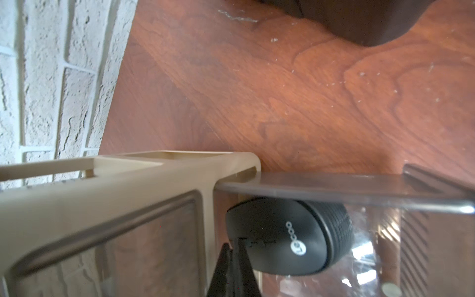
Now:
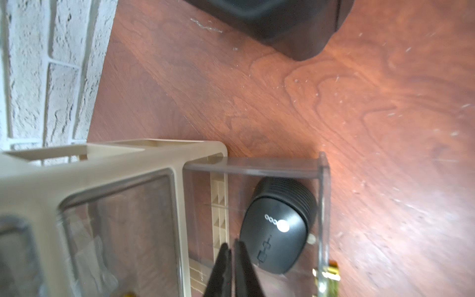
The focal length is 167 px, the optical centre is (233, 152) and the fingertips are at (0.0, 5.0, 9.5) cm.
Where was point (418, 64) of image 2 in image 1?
out of view
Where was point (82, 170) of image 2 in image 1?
[62, 201]
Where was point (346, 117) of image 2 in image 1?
[446, 122]
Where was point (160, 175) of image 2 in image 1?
[185, 200]
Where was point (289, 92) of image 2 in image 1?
[351, 89]
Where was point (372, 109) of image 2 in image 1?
out of view
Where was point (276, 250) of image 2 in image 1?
out of view
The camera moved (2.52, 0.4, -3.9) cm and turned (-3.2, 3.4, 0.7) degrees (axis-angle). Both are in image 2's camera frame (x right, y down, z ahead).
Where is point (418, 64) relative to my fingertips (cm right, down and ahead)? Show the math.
Match in image 1: out of view, so can't triangulate
Depth by eye ~ 12.3 cm
Right of the camera ~ 13.7 cm
Down from the camera ~ -6.1 cm
Offset = (right, down, depth) - fingertips = (13.7, -6.1, 12.3) - (0.0, 5.0, 9.5) = (13.7, -11.1, 2.8) cm
Is that point where the fingertips would close? no
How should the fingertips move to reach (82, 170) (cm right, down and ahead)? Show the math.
Match in image 1: (62, 201)
Lens distortion: small
Corrected for the turn = (62, 201) rotated by (3.2, -3.4, -0.7) degrees = (44, 196)
Shift in x = 44 - 82 = -38 px
Pixels from centre = 44 - 233 = -189 px
Depth = (focal length * move right - pixels from centre * move ahead) / shift = (167 * 2.52 - (-189) * (-3.9)) / (-38) = (420.84 - 737.1) / (-38) = -316.26 / (-38) = 8.3 cm
Right of the camera = (x - centre x) * depth / focal length = (82 - 233) * 8.3 / 167 = -7.5 cm
Down from the camera = (y - centre y) * depth / focal length = (170 - 152) * 8.3 / 167 = 0.9 cm
Offset = (right, down, depth) - fingertips = (-7.5, 0.9, 8.3) - (0.0, 5.0, 9.5) = (-7.5, -4.1, -1.2) cm
Is that point where the fingertips would close? no
